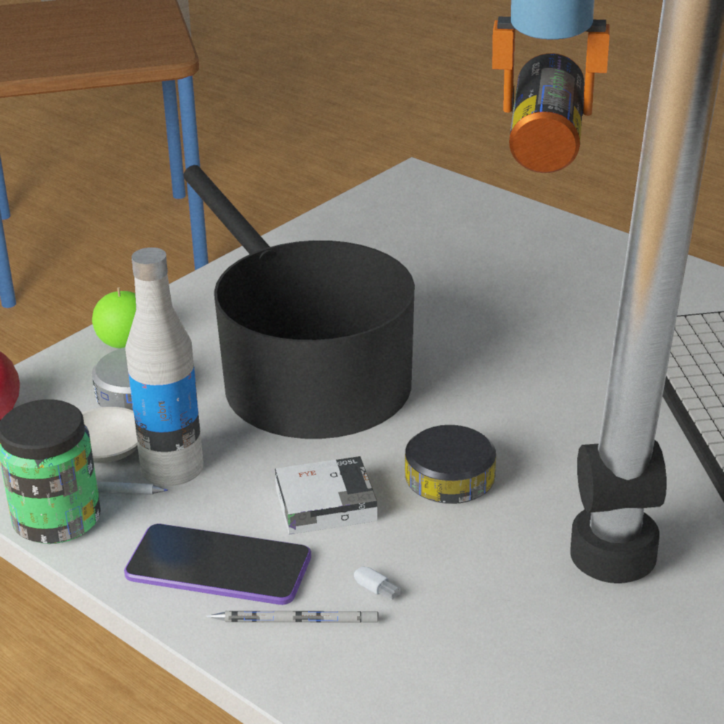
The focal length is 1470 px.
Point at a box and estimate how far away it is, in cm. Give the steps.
Pixel: (326, 494)
Edges: (280, 501), (371, 487)
Apparent span = sqrt((371 - 280)**2 + (501 - 487)**2) = 92 px
True span ~ 8.4 cm
Distance from the camera = focal length * true span / apparent span = 1470 * 8.4 / 92 = 134.2 cm
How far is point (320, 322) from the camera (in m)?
1.60
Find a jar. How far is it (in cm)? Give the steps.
Pixel: (48, 471)
Edges: (37, 400), (58, 542)
Apparent span = sqrt((58 - 37)**2 + (542 - 400)**2) = 144 px
True span ~ 12.8 cm
Distance from the camera = focal length * true span / apparent span = 1470 * 12.8 / 144 = 130.7 cm
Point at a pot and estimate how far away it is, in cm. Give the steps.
Pixel: (310, 309)
Edges: (215, 310), (410, 273)
Apparent span = sqrt((410 - 215)**2 + (310 - 273)**2) = 198 px
True span ~ 20.4 cm
Distance from the camera = focal length * true span / apparent span = 1470 * 20.4 / 198 = 151.5 cm
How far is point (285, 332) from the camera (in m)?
1.60
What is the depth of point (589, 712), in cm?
114.1
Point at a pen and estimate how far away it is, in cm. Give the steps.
Pixel: (129, 488)
Edges: (97, 486), (167, 490)
Apparent span = sqrt((167 - 97)**2 + (490 - 486)**2) = 70 px
True span ~ 6.5 cm
Distance from the camera = focal length * true span / apparent span = 1470 * 6.5 / 70 = 136.5 cm
